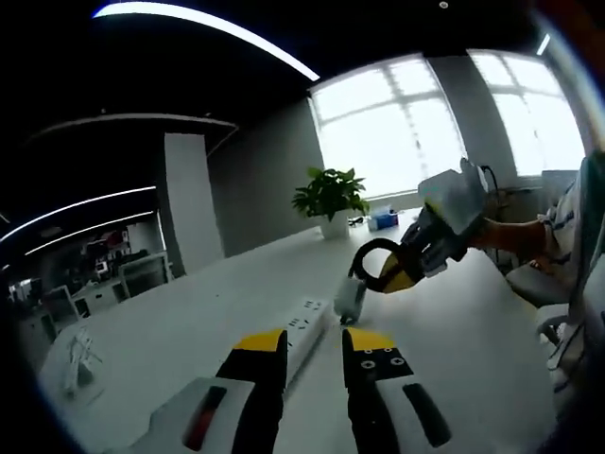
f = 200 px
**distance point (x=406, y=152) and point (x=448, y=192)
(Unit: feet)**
7.2

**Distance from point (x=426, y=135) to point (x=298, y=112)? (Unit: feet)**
5.6

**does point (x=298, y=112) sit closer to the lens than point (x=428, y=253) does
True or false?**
false

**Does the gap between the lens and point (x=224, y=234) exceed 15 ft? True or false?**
false

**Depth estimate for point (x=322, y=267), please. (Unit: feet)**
1.7

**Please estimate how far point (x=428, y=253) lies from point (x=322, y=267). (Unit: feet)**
1.1

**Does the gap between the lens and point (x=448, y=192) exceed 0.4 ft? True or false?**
true

